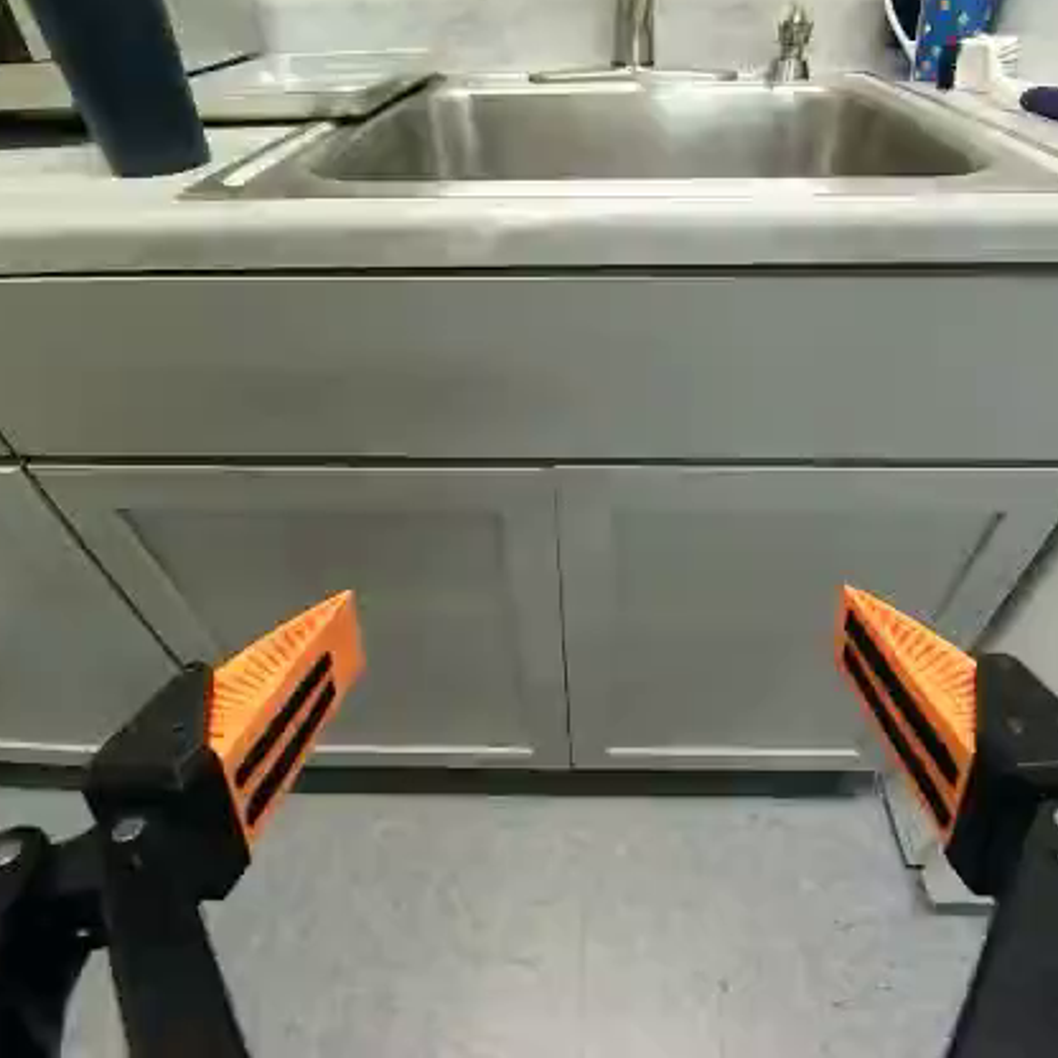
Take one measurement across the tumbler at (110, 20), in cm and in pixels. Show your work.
Real size: about 8.2 cm
Edge pixels: (43, 42), (164, 3)
Size in the image = sqrt((164 - 43)^2 + (42 - 3)^2) = 127 px
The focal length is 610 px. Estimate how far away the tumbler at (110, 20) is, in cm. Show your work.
Distance = focal length * real size / size in the image = 610 * 8.2 / 127 = 39.4 cm
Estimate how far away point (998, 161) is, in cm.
44.4
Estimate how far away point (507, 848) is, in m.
0.843
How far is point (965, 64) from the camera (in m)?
0.667
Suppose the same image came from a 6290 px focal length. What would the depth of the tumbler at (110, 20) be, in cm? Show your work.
Distance = focal length * real size / size in the image = 6290 * 8.2 / 127 = 406.1 cm
